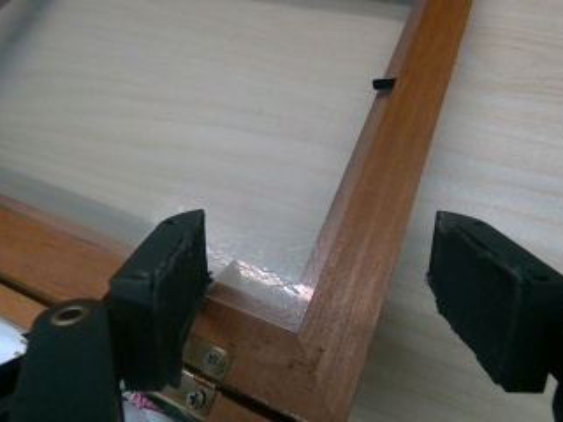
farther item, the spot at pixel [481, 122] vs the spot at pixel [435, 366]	The spot at pixel [481, 122].
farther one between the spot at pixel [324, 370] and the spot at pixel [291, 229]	The spot at pixel [291, 229].
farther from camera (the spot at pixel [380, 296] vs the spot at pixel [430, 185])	The spot at pixel [430, 185].
